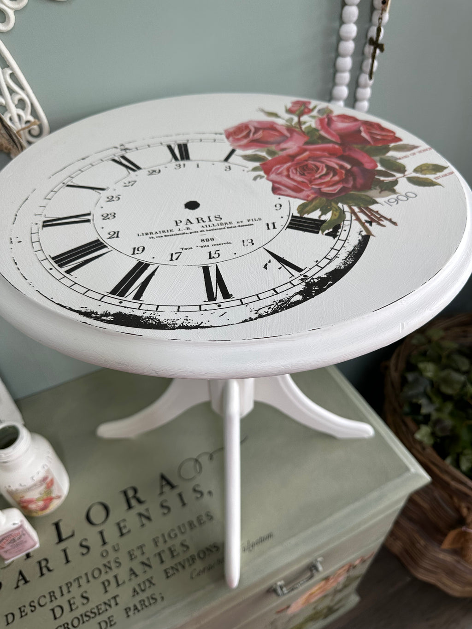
Prompt: Quick one: the clock face decal at (181, 239) or the brass cross pendant, which is bigger?
Response: The clock face decal.

Prompt: How far is the clock face decal at (181, 239) from the brass cross pendant at (375, 48) (cm)?
Response: 43 cm.

Prompt: Give me the range from the camera to the clock face decal at (181, 239). In cm, please.
Response: 59 cm.

Prompt: What distance is the brass cross pendant from the camera at (cm)?
Response: 84 cm.

